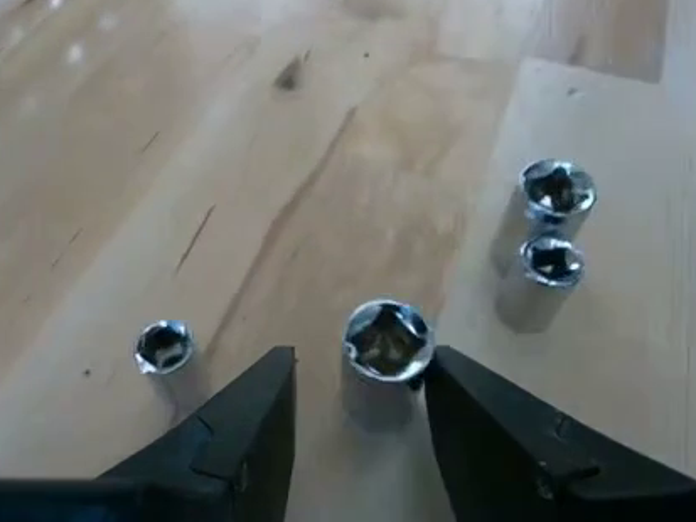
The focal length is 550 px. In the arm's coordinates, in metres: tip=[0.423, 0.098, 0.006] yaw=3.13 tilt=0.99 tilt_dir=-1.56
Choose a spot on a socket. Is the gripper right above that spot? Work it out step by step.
Socket: at (386, 340)
Spot straight below the gripper: (369, 372)
Error right in the picture ≈ 0.003 m
Error up in the picture ≈ 0.001 m
Picture right, in the arm's axes = (cos(yaw), sin(yaw)) = (cos(3.13), sin(3.13)) = (-1.000, 0.012)
Picture up, in the arm's axes = (-sin(yaw), cos(yaw)) = (-0.012, -1.000)
Move = error right × picture right + error up × picture up = 0.003 × (-1.000, 0.012) + 0.001 × (-0.012, -1.000) = (-0.003, -0.001) m
Goal = tip + move = (0.423, 0.098) + (-0.003, -0.001) = (0.420, 0.097) m
Length of the move = √((-0.003)² + (-0.001)²) = 0.003 m
Lined up (within 0.02 m)? 0.003 < 0.02, so yes
